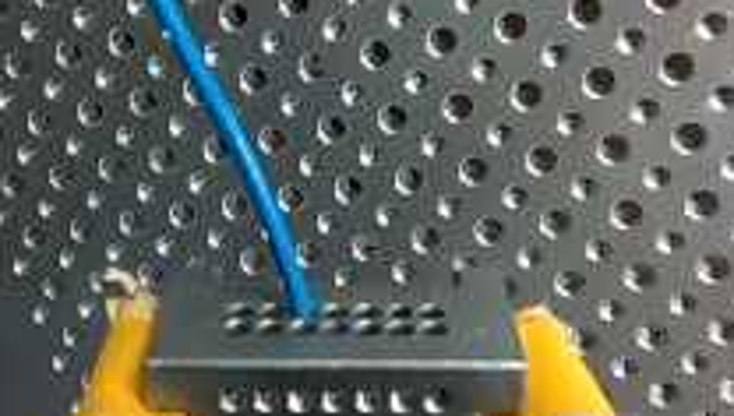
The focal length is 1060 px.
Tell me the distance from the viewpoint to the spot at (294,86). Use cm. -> 31.9 centimetres
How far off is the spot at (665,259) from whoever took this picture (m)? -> 0.310 metres
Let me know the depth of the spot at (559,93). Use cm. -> 29.8 centimetres
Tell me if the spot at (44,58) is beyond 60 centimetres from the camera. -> No
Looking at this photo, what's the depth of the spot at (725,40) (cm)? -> 28.1 centimetres
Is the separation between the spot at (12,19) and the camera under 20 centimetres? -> No
